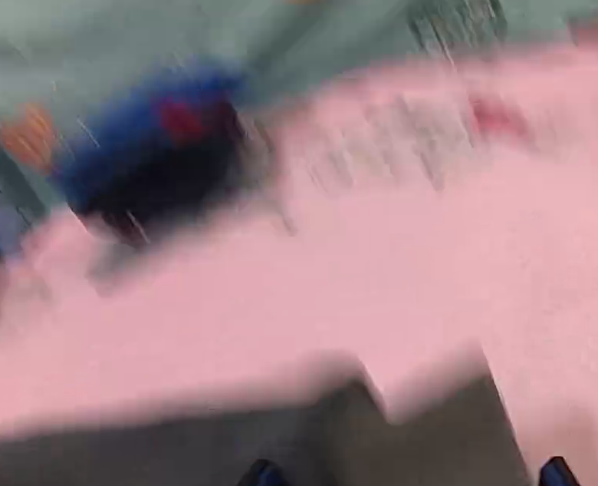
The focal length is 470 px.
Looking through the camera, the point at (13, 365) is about 0.581 metres away.
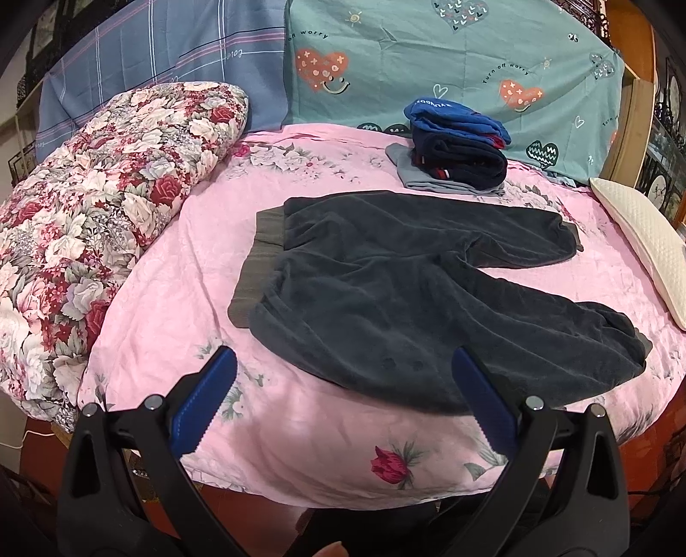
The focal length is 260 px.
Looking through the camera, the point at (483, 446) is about 0.157 metres away.
